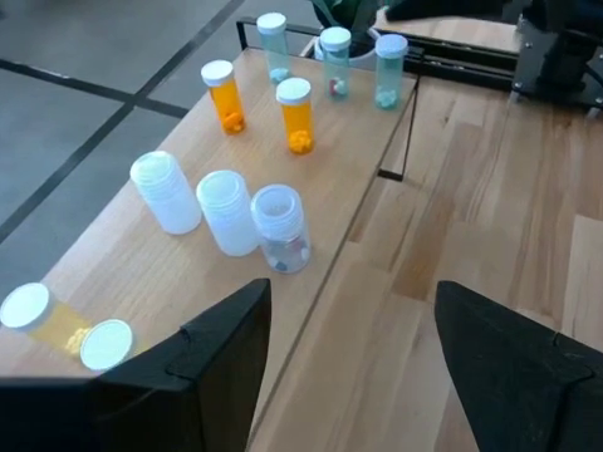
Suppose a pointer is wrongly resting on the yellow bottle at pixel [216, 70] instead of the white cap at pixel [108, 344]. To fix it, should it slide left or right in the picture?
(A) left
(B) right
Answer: (A)
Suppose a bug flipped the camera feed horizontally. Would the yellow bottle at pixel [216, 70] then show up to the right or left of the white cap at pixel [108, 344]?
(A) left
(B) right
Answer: (A)
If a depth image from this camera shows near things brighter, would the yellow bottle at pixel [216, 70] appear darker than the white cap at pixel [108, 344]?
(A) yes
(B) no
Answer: (A)
